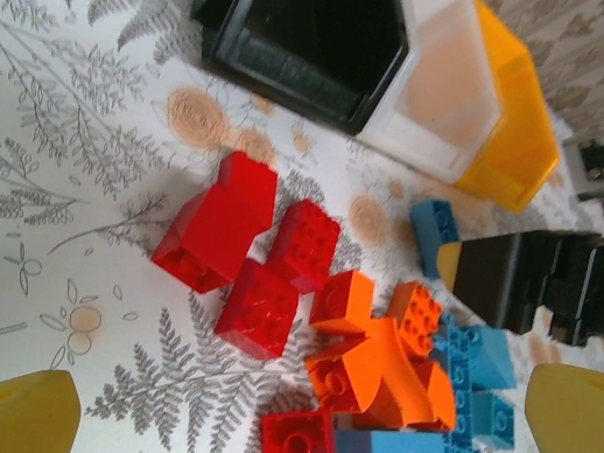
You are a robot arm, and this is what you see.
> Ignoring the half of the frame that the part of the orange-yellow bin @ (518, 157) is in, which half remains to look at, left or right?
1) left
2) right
1
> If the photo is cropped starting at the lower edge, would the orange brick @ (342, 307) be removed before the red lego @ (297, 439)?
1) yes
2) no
2
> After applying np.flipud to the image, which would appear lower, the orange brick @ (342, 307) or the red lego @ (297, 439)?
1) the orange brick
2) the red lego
1
